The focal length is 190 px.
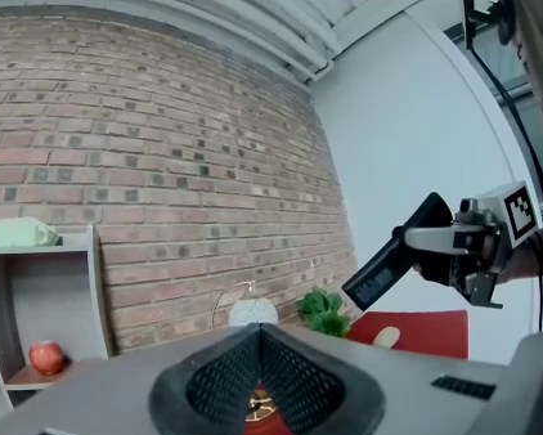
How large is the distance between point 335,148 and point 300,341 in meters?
1.607

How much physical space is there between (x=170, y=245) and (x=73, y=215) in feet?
0.972

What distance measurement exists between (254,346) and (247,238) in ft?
2.171

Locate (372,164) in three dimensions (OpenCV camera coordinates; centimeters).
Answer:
(70.7, -37.6, 127.4)

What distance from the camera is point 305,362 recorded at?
0.218ft

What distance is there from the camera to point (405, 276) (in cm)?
106.1

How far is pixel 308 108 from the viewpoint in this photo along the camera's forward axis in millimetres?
1488

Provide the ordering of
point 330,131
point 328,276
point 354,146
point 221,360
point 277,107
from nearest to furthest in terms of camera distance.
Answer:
point 221,360, point 328,276, point 277,107, point 354,146, point 330,131

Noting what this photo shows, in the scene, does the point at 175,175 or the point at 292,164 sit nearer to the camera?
the point at 175,175

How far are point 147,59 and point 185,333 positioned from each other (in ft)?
3.702

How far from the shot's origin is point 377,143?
4.094ft

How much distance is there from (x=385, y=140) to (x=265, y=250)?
1124 millimetres

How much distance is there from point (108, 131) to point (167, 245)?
1.425 ft

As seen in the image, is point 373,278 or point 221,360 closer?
point 221,360

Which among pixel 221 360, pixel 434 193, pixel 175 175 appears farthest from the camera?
pixel 175 175

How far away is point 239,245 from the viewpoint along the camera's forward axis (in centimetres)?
71.9

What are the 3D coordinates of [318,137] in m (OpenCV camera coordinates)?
(0.366, -0.621, 1.437)

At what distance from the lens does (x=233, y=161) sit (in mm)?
810

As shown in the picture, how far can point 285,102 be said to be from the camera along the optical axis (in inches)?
49.85

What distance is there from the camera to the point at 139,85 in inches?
23.43

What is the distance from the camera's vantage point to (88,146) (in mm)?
436

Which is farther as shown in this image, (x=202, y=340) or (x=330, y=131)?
(x=330, y=131)

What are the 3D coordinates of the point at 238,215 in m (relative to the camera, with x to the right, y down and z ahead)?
(-0.129, -0.008, 0.753)
